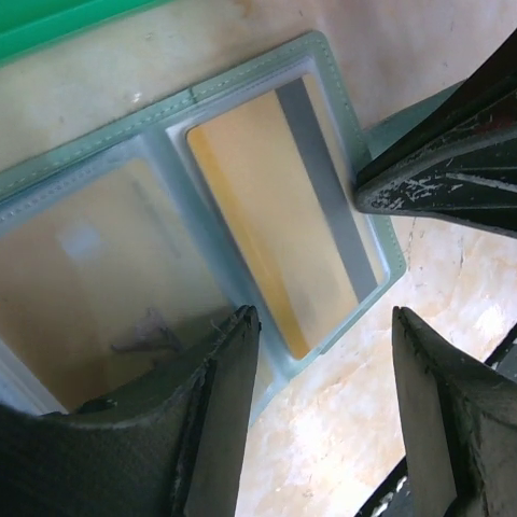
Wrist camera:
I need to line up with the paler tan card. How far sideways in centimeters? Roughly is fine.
7 cm to the left

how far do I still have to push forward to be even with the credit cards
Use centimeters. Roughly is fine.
3 cm

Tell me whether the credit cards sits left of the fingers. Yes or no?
Yes

